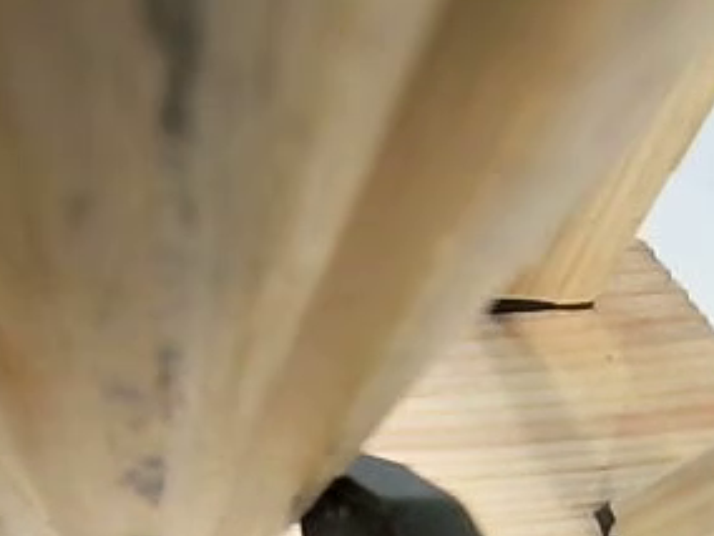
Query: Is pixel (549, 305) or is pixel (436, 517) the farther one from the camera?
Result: That would be pixel (549, 305).
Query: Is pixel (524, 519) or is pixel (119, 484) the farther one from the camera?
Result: That would be pixel (524, 519).
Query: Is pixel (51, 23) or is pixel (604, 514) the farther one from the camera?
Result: That would be pixel (604, 514).
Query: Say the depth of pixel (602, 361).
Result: Pixel (602, 361) sits about 24 centimetres away.
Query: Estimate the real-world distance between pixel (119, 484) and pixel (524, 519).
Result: Roughly 15 centimetres in a straight line.
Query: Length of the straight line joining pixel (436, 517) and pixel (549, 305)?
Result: My estimate is 19 centimetres.
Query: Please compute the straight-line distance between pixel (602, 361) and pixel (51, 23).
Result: Around 23 centimetres.
